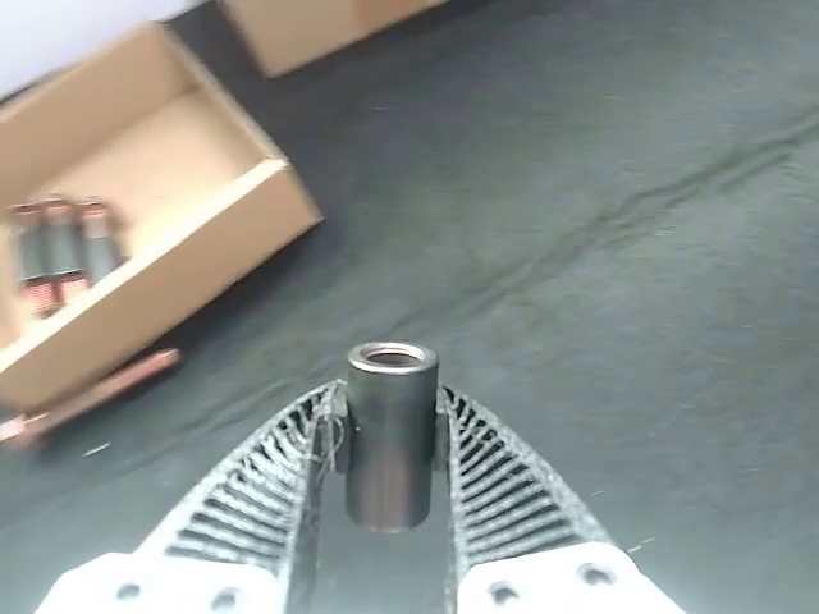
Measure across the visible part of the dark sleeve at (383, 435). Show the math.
True span: about 1.8 cm
Opposite edges: (350, 432), (435, 441)
Apparent span = sqrt((435 - 350)^2 + (441 - 432)^2) = 85 px
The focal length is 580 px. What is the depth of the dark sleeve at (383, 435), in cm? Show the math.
Distance from the camera = focal length * true span / apparent span = 580 * 1.8 / 85 = 12.3 cm
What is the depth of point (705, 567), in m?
0.183
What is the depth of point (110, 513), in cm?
24.1
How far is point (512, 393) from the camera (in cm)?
22.5
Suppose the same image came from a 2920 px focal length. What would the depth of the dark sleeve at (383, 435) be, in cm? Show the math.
Distance from the camera = focal length * true span / apparent span = 2920 * 1.8 / 85 = 61.8 cm
